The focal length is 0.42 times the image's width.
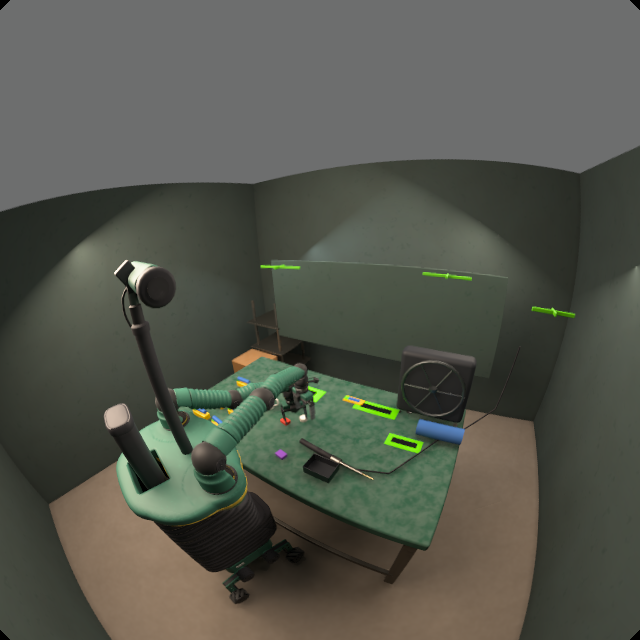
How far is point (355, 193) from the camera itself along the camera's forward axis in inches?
94.56

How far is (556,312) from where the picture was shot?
0.728 meters

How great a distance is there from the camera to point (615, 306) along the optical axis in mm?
886

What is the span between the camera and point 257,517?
3.350 ft

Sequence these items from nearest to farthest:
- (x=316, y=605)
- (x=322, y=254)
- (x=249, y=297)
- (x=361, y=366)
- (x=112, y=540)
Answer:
(x=316, y=605)
(x=112, y=540)
(x=322, y=254)
(x=361, y=366)
(x=249, y=297)

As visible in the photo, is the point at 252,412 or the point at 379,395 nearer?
the point at 252,412

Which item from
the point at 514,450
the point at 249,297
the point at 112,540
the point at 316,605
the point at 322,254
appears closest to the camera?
the point at 316,605

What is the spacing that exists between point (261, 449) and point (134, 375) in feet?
5.420

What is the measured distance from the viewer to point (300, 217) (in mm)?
2820

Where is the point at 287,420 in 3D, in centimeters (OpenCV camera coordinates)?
(-19.1, 59.0, 149.2)

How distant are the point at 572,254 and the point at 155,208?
3723 millimetres

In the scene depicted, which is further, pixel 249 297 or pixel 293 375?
pixel 249 297

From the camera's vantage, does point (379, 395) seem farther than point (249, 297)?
No

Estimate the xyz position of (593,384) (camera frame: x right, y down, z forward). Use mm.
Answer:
(1763, 416, 1045)

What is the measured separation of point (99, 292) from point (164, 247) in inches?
30.11

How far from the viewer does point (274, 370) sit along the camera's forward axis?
2.081 m

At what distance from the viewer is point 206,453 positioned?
652 millimetres

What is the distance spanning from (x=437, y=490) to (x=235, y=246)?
3.002 meters

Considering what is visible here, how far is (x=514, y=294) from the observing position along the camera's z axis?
1.913 m

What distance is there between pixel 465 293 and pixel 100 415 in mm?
3183

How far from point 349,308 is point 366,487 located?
4.677 ft

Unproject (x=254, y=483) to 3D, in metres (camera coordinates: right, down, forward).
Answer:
(-0.533, 1.330, 1.859)

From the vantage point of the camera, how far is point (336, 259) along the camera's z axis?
276.7 centimetres
